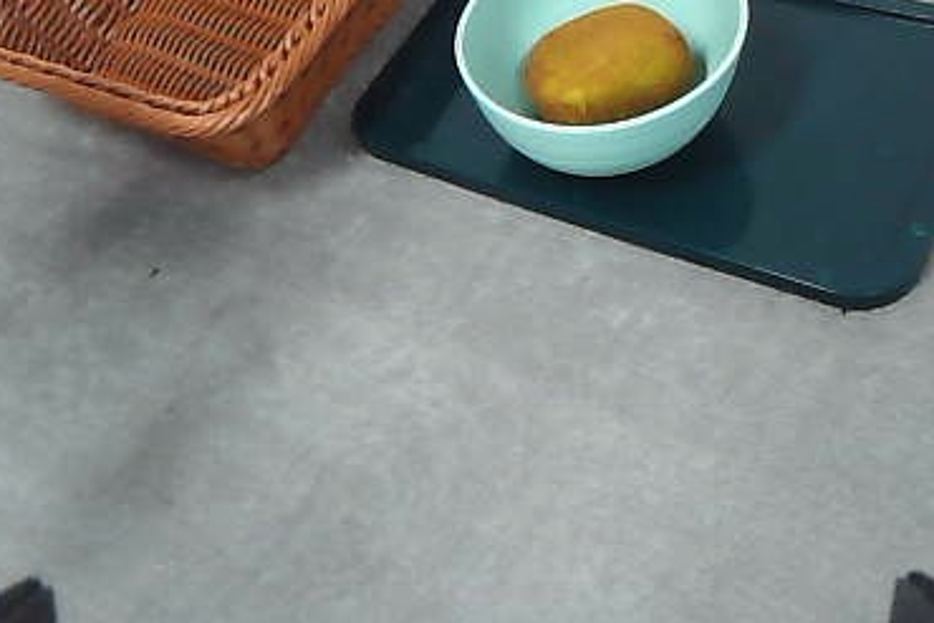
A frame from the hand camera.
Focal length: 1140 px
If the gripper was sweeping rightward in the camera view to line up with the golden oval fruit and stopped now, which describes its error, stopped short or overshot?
Stopped short.
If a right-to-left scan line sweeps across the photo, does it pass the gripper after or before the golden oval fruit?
After.
